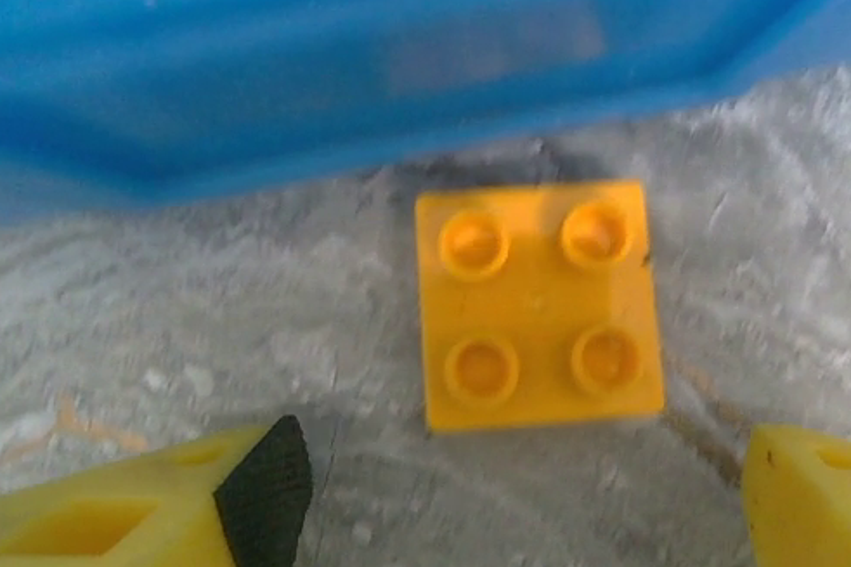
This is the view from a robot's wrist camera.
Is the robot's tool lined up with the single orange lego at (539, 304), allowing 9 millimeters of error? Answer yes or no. No.
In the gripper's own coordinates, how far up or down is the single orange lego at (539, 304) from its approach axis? Up 21 millimeters.
